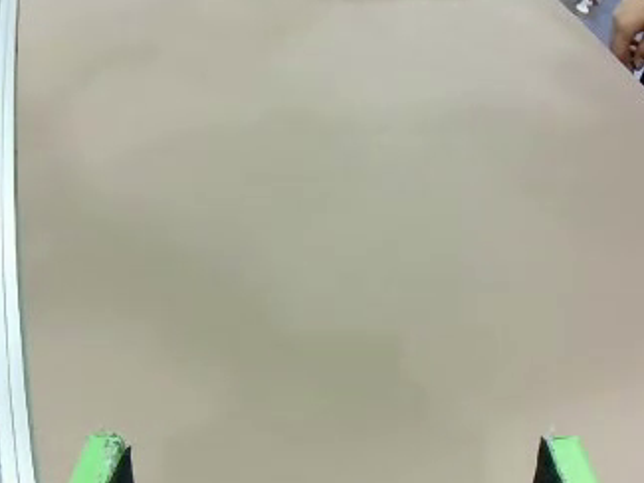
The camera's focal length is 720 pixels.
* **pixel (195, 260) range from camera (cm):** 43.1
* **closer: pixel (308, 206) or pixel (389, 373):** pixel (389, 373)
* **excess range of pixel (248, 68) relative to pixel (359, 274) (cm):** 13.9
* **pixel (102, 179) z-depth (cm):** 46.7
